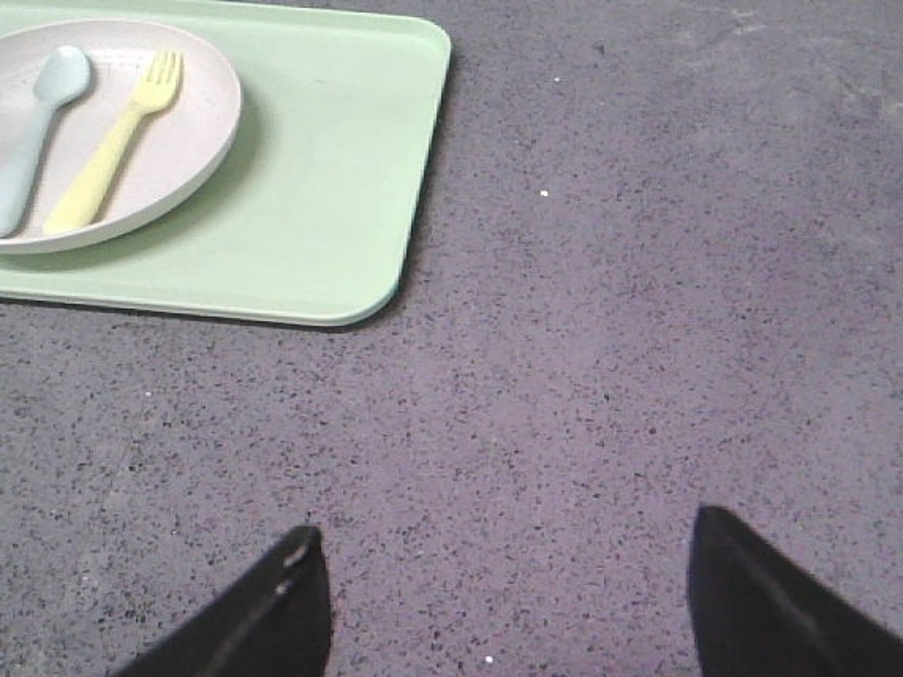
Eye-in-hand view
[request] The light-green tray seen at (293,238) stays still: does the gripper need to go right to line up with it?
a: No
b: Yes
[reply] a
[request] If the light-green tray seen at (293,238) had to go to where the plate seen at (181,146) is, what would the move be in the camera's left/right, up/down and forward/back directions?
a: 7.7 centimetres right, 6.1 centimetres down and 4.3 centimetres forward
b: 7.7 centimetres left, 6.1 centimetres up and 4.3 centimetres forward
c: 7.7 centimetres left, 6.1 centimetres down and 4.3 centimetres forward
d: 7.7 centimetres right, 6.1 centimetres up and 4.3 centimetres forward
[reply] b
